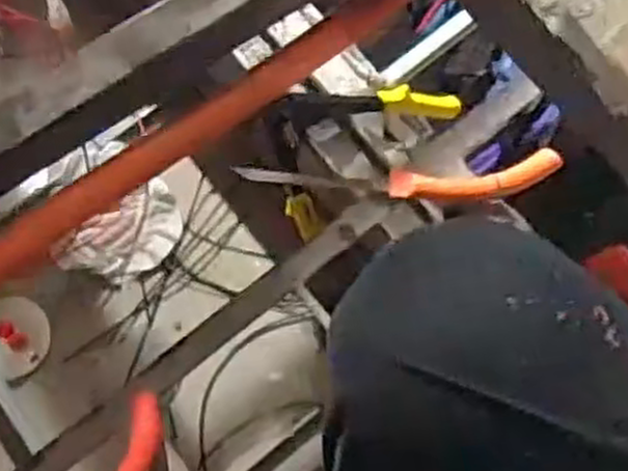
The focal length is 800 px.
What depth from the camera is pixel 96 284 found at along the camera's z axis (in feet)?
3.149

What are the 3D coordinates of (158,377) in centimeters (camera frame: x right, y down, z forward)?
(-12.6, 11.3, 63.9)

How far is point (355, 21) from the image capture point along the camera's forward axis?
44.1 centimetres

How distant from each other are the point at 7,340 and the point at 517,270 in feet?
2.359

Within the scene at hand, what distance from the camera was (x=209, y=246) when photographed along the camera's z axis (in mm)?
1004

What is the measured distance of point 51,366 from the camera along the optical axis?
93.4 cm

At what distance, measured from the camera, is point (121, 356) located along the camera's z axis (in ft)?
3.153

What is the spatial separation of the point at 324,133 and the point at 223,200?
8.70 inches

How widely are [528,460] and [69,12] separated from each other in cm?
94.0

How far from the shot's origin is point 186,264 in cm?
99.4

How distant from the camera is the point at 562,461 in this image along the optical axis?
343mm

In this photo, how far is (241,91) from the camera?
423 millimetres

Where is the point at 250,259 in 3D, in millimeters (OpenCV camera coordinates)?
(-83, 30, 1013)

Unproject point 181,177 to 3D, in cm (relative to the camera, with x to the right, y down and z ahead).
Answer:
(-17.0, -7.3, 99.9)

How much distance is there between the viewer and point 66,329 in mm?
943

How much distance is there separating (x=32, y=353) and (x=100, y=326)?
0.086m
